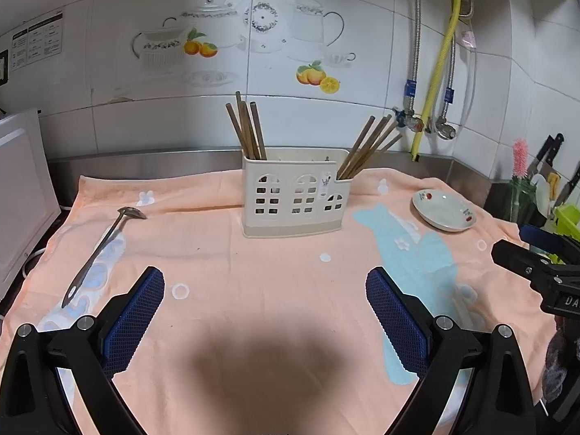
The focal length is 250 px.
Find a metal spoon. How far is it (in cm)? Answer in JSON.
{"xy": [125, 211], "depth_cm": 41.2}
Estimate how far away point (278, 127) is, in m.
0.513
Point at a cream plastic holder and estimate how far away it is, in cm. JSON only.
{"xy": [293, 191], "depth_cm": 40.3}
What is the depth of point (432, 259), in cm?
38.9
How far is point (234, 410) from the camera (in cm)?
18.0
